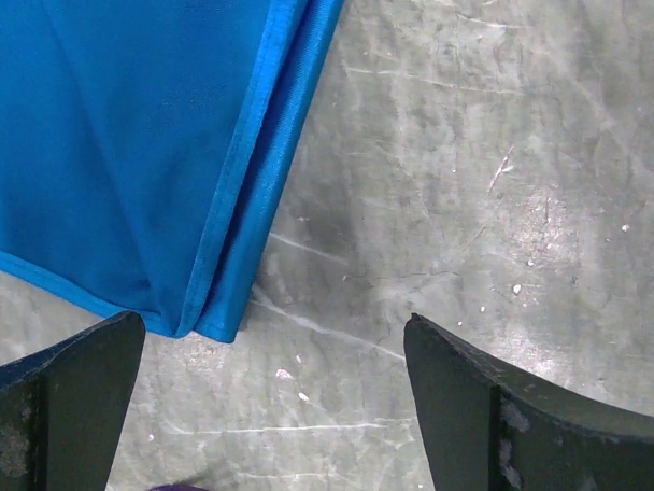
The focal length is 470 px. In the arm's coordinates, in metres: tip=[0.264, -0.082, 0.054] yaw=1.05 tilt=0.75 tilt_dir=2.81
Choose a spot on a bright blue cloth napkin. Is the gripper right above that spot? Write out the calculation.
Bright blue cloth napkin: pixel (69, 131)
Where the gripper would land: (296, 285)
Gap right in the picture ≈ -0.096 m
Gap up in the picture ≈ 0.063 m
Picture right, in the arm's axes = (cos(yaw), sin(yaw)) = (cos(1.05), sin(1.05)) = (0.498, 0.867)
Picture up, in the arm's axes = (-sin(yaw), cos(yaw)) = (-0.867, 0.498)
Move = gap right × picture right + gap up × picture up = -0.096 × (0.498, 0.867) + 0.063 × (-0.867, 0.498) = (-0.102, -0.052) m
New position = tip + move = (0.264, -0.082) + (-0.102, -0.052) = (0.162, -0.134) m
Distance to move = √((-0.102)² + (-0.052)²) = 0.114 m
Lined up (within 0.02 m)? 0.114 ≥ 0.02, so no
